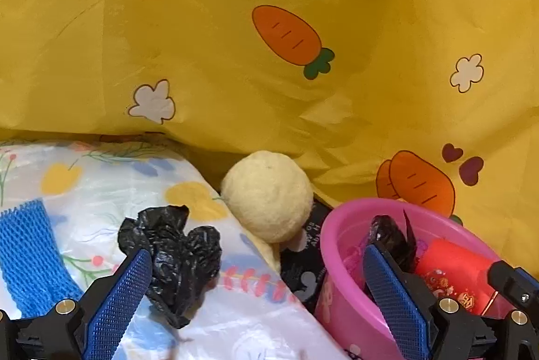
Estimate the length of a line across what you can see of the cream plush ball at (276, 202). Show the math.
Physical size ≈ 13.3 cm
Edge pixels: (238, 162), (300, 227)
Apparent size = √((300 - 238)² + (227 - 162)²) = 90 px
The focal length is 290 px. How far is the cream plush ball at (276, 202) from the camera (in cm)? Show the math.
Depth = focal length · physical size / apparent size = 290 · 13.3 / 90 = 42.9 cm
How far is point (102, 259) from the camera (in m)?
0.234
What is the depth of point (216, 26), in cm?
38.2
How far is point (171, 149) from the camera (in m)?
0.435
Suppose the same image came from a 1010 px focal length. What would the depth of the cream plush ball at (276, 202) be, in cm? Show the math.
Depth = focal length · physical size / apparent size = 1010 · 13.3 / 90 = 149.3 cm
